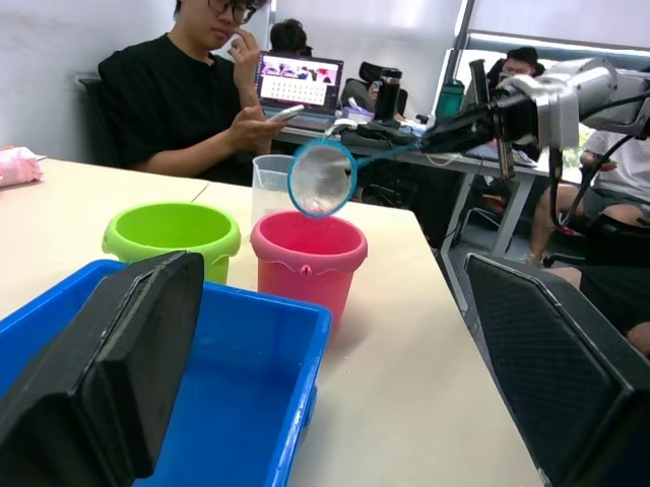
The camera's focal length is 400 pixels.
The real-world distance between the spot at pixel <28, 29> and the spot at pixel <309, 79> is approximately 91.4 cm.
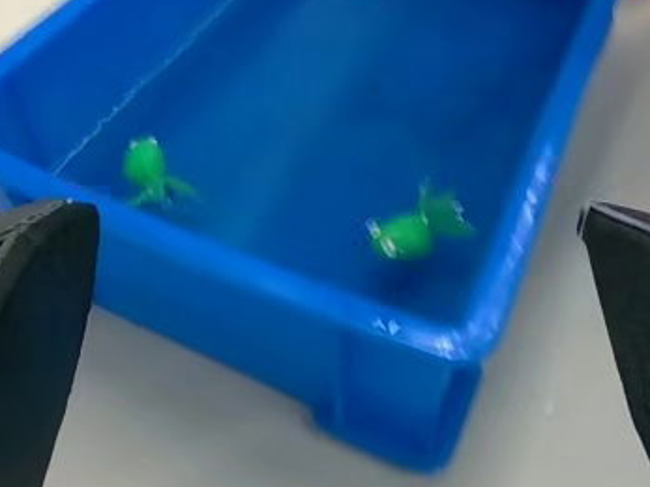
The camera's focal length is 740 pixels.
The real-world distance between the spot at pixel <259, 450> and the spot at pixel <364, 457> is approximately 3.5 cm.
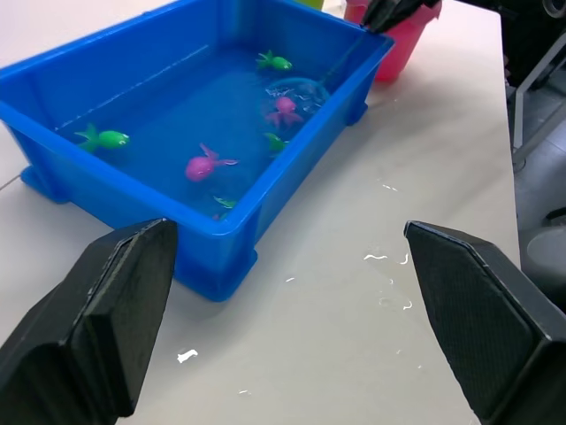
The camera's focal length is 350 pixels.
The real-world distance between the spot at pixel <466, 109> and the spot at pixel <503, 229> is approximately 21.5 cm.
